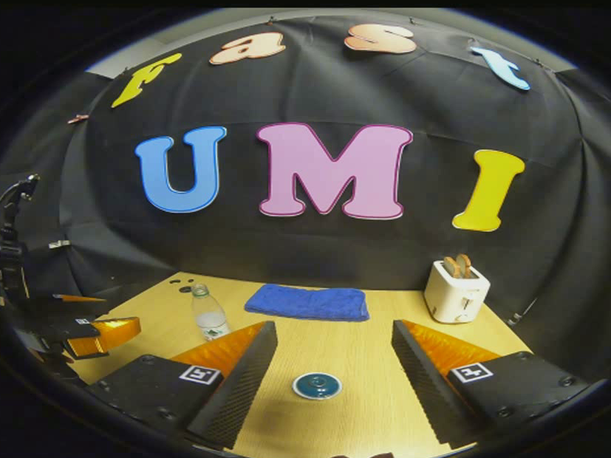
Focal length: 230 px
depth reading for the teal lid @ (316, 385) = 324mm
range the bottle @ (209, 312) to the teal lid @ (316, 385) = 257mm
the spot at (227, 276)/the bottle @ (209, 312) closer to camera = the bottle @ (209, 312)
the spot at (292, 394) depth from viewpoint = 314mm
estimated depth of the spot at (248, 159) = 549mm
